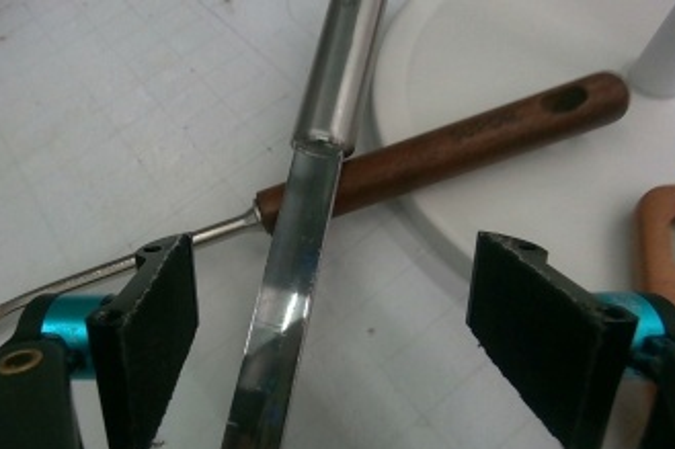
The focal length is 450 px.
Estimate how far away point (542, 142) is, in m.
0.145
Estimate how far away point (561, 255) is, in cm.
14.1
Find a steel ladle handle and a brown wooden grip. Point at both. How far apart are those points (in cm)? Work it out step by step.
Steel ladle handle: at (224, 230), depth ≈ 15.4 cm
Brown wooden grip: at (456, 144), depth ≈ 14.4 cm
Gap across the image ≈ 8.1 cm
Depth gap = 15.4 - 14.4 = 1.0 cm
Distance = sqrt(gap across the image^2 + depth gap^2) = sqrt(8.1^2 + 1.0^2) = 8.2 cm
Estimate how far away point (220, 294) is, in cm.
16.5
